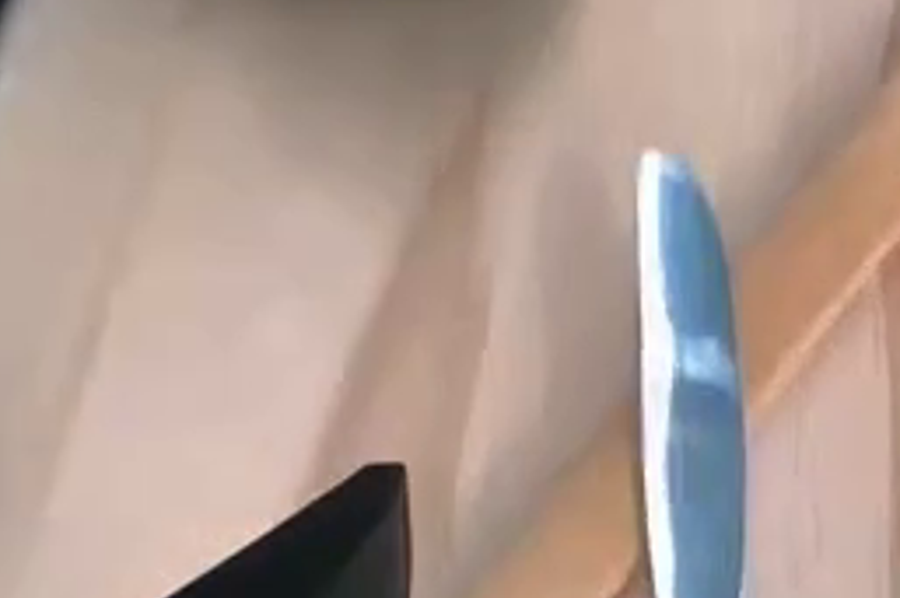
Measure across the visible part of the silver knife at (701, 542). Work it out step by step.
True size ≈ 1.7 cm
Opposite edges: (650, 544), (745, 542)
Apparent size = √((745 − 650)² + (544 − 542)²) = 95 px
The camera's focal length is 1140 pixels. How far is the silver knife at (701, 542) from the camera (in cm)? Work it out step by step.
Distance from the camera = focal length × true size / apparent size = 1140 × 1.7 / 95 = 20.4 cm
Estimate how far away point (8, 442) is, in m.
0.23
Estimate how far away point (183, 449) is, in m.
0.23
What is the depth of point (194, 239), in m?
0.25
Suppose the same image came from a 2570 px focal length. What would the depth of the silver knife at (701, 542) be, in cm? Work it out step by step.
Distance from the camera = focal length × true size / apparent size = 2570 × 1.7 / 95 = 46.0 cm
